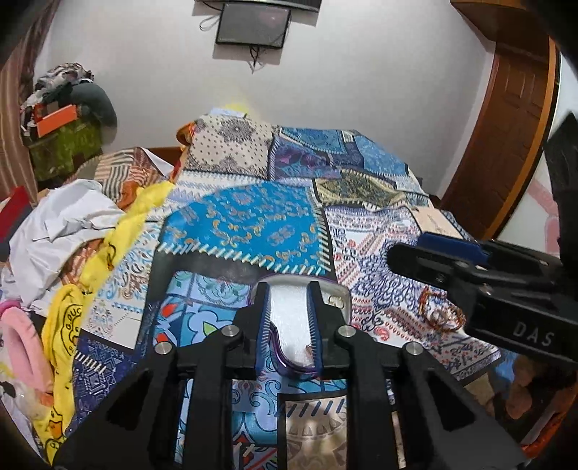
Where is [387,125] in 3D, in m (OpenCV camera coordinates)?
(0.747, -0.827, 1.448)

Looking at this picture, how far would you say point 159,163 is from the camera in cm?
76.1

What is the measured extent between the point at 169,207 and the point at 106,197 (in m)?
0.407

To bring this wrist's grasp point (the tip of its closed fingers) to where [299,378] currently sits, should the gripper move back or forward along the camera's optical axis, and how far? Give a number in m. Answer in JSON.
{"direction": "forward", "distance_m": 0.034}

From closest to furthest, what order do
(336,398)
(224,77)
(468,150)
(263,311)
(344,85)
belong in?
(263,311) → (336,398) → (224,77) → (344,85) → (468,150)

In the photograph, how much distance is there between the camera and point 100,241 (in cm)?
38.9

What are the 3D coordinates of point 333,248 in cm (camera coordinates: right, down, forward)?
(5.9, 2.1, 29.9)

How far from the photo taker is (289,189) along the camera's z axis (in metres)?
0.448

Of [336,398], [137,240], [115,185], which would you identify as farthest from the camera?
[115,185]

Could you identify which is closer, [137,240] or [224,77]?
[137,240]

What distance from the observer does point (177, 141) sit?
1275mm

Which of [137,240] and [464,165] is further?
[464,165]

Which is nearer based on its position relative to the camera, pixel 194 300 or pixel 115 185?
pixel 194 300

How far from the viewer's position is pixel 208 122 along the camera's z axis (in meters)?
0.532

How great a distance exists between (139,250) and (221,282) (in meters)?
0.116

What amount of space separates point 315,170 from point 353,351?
61.4 cm

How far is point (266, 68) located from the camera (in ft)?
3.540

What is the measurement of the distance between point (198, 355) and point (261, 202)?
30.0cm

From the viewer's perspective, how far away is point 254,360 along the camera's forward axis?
6.7cm

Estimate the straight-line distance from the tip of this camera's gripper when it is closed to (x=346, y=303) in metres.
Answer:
0.099

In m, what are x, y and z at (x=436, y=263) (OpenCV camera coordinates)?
(0.075, 0.015, 0.095)

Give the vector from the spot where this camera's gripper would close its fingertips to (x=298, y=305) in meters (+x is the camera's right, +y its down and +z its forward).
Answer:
(0.009, 0.034, 0.073)

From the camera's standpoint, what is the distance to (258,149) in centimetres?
56.8

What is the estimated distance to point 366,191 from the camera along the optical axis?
1.641 feet

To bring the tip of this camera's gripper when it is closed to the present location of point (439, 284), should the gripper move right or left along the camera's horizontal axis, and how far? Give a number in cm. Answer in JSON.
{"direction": "right", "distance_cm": 7.5}

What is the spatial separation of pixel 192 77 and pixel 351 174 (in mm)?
1203

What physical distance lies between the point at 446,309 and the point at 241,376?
24.1cm
